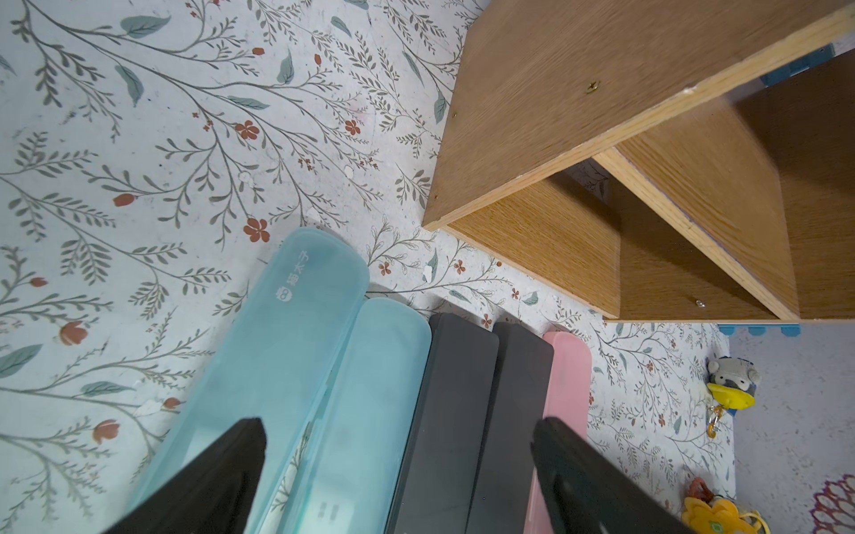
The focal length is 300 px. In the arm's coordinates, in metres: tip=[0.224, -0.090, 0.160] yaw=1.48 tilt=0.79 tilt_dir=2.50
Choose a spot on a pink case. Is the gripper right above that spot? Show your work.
Pink case: at (568, 392)
Going straight down, the gripper lands at: (313, 370)
Gap right in the image: about 0.293 m
Gap up in the image: about -0.044 m
Image right, in the arm's axes = (cos(yaw), sin(yaw)) = (cos(1.48), sin(1.48)) = (0.091, 0.996)
Image up, in the arm's axes = (-sin(yaw), cos(yaw)) = (-0.996, 0.091)
Move = gap right * image right + gap up * image up = 0.293 * (0.091, 0.996) + (-0.044) * (-0.996, 0.091) = (0.070, 0.288) m
Target = tip + move = (0.224, -0.090) + (0.070, 0.288) = (0.294, 0.198) m
Distance to move = sqrt(0.070^2 + 0.288^2) = 0.296 m
Lined up (within 0.02 m)? 0.296 >= 0.02, so no
